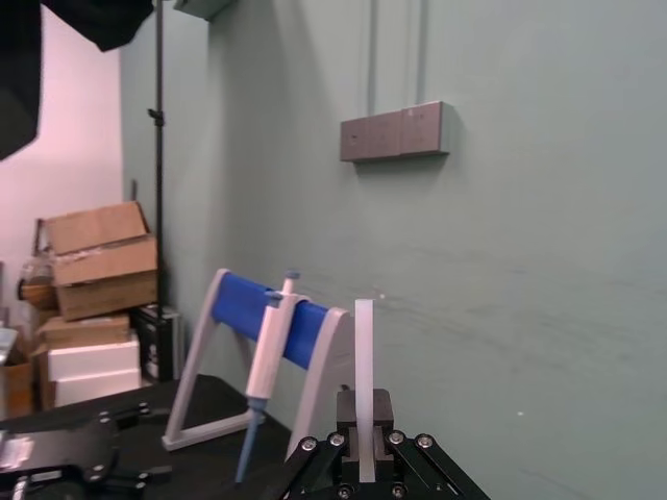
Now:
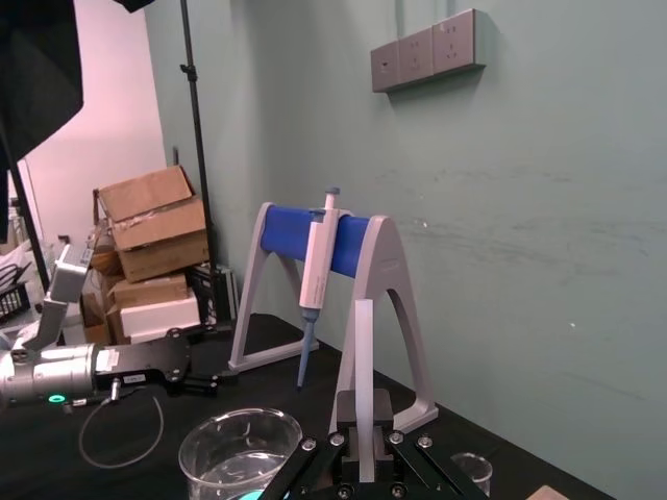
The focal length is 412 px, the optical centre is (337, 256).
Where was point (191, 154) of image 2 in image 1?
[149, 194]
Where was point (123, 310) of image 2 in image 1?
[53, 352]
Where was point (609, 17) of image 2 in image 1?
[560, 130]
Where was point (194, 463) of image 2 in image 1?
out of view
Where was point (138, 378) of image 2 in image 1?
[51, 475]
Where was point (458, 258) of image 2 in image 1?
[412, 334]
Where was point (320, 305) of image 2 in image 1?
[268, 395]
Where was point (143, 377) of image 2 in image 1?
[57, 474]
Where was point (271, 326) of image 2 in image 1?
[216, 392]
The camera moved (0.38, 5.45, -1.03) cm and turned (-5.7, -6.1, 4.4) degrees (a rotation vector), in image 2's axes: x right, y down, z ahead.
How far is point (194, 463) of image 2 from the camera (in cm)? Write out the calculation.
Same point in image 1: out of view, so can't triangulate
Estimated depth ≈ 32.3 cm
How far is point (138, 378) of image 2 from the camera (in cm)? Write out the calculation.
Same point in image 1: (51, 475)
Lens distortion: small
Without the rotation = (51, 475) rotated by (5.7, 6.1, -4.4) degrees = (137, 431)
Shift in y = 431 - 378 = 53 px
Pixels from centre = 431 - 256 = 175 px
Depth = (focal length × move down - pixels from centre × move ahead) / shift = (412 × 5.45 - 175 × (-1.03)) / 53 = (2245.4 - (-180.25)) / 53 = 2425.65 / 53 = 45.8 cm
